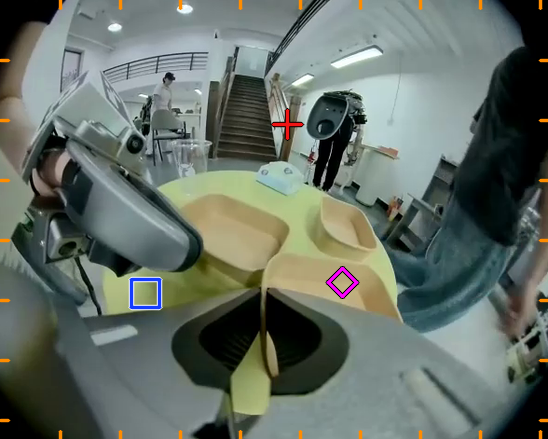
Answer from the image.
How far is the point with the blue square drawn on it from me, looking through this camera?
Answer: 0.127 meters
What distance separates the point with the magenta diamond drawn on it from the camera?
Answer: 0.158 meters
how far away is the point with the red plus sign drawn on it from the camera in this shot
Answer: 2.218 meters
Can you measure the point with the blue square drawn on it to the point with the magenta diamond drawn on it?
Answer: 0.251 meters
